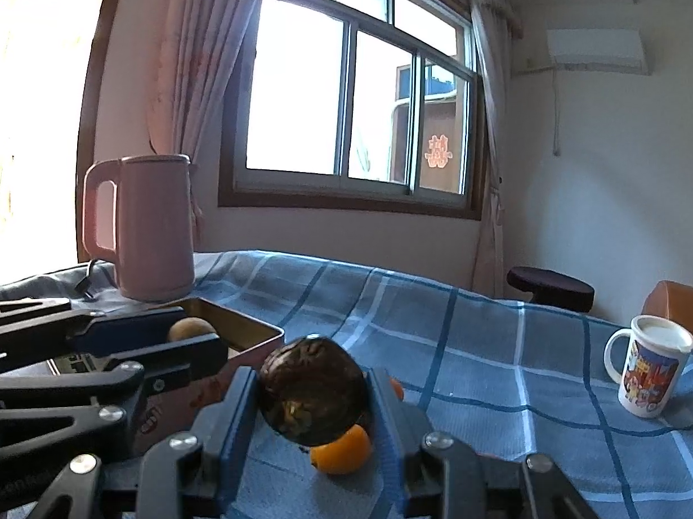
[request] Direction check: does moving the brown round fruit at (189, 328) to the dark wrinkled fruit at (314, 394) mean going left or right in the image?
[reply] right
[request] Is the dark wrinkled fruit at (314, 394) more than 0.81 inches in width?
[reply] Yep.
